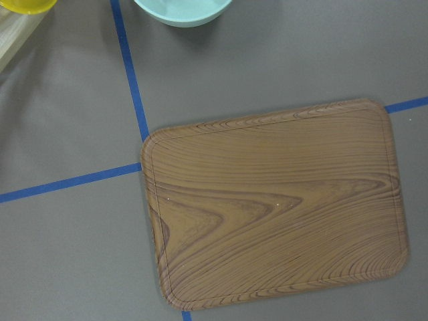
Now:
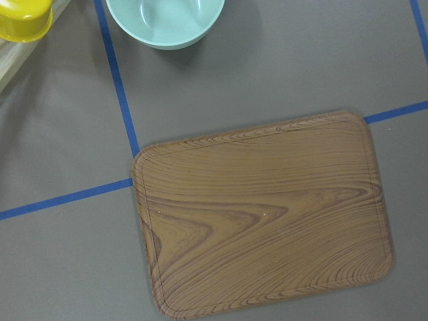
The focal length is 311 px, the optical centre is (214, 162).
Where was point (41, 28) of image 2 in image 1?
[48, 0]
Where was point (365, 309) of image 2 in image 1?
[377, 304]
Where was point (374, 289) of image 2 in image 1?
[388, 284]
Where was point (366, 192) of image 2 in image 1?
[384, 184]
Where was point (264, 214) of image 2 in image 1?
[277, 204]
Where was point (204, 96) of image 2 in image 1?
[218, 79]
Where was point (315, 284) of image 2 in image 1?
[328, 278]
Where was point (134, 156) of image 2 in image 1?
[143, 140]
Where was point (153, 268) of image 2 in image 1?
[160, 257]
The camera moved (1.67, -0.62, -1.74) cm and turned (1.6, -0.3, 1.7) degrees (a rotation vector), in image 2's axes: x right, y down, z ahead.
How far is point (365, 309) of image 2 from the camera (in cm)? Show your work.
Match in image 1: (377, 304)
Lens distortion: small
With the camera's turn undone = (377, 304) rotated by (-1.6, 0.3, -1.7) degrees = (386, 310)
Shift in x = 386 − 365 = 21 px
Pixels from centre = 386 − 214 = 172 px
Depth = (focal length × move right − pixels from centre × move ahead) / shift = (311 × 1.67 − 172 × (-1.74)) / 21 = (519.37 − (-299.28)) / 21 = 818.65 / 21 = 39.0 cm
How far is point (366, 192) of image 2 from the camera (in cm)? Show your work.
Match in image 1: (384, 184)
Lens distortion: small
With the camera's turn undone = (384, 184) rotated by (-1.6, 0.3, -1.7) degrees = (387, 188)
Shift in x = 387 − 366 = 21 px
Pixels from centre = 387 − 214 = 173 px
Depth = (focal length × move right − pixels from centre × move ahead) / shift = (311 × 1.67 − 173 × (-1.74)) / 21 = (519.37 − (-301.02)) / 21 = 820.39 / 21 = 39.1 cm
